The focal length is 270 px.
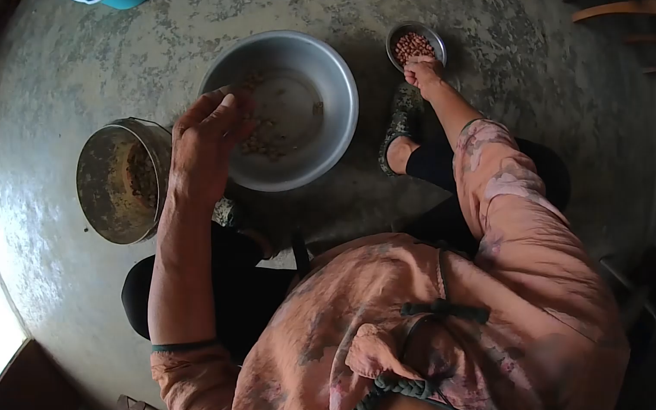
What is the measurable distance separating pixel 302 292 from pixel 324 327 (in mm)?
62

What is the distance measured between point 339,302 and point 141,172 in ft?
2.147

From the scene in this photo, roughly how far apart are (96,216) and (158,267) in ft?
1.424

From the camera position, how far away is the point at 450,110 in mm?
376

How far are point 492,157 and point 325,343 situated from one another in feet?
0.945

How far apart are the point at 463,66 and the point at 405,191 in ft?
1.438

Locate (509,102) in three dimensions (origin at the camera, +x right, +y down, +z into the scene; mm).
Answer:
(601, -356, 684)

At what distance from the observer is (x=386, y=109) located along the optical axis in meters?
0.663

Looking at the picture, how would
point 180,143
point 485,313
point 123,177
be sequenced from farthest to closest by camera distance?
point 123,177 → point 180,143 → point 485,313

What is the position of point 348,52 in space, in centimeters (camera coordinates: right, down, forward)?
(5.2, -40.9, 62.4)

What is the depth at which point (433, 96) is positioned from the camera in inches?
16.34

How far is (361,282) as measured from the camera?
0.844ft

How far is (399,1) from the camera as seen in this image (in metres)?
0.584

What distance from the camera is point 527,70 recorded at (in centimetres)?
66.1

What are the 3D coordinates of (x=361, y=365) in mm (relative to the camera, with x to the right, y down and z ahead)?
(24, 114, 164)

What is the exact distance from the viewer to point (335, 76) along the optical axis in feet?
1.802

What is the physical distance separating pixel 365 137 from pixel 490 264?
51.8 centimetres

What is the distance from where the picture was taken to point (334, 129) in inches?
23.61

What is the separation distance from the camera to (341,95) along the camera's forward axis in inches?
22.19

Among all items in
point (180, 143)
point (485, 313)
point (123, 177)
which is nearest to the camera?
point (485, 313)

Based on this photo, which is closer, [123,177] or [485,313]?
[485,313]

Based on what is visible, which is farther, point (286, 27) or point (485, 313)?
point (286, 27)
